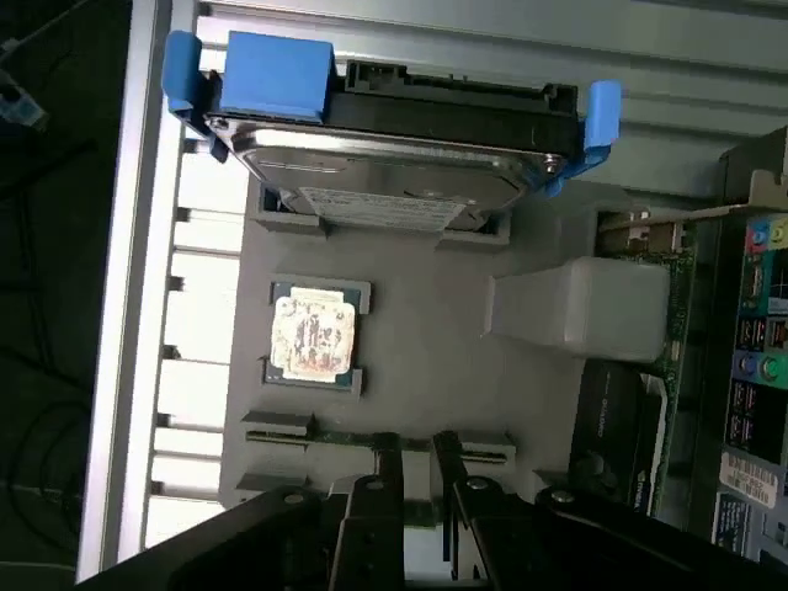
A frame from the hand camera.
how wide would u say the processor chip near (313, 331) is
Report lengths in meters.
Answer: about 0.043 m
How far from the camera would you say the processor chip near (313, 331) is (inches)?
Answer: about 10.2 in
